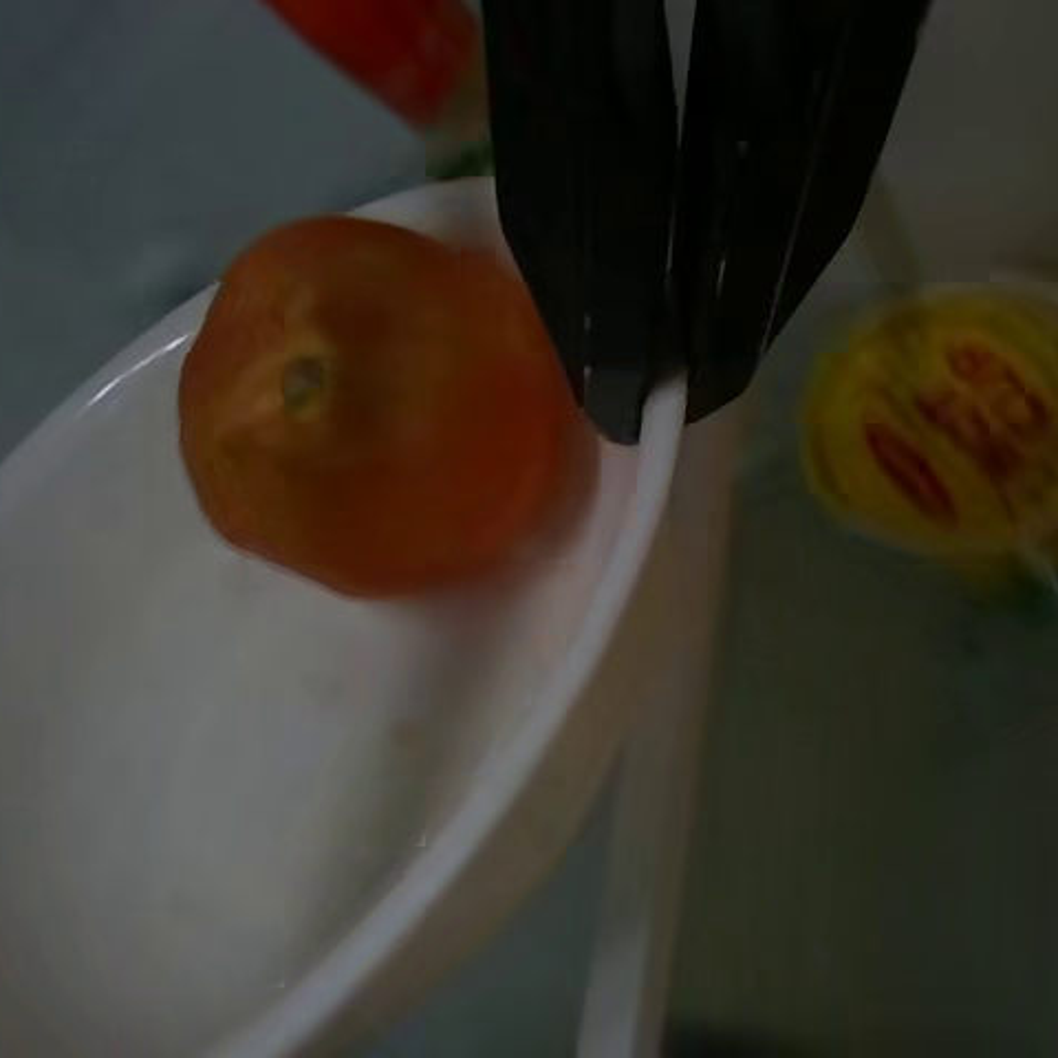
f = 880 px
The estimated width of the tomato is 5.8 cm.
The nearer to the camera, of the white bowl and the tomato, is the tomato.
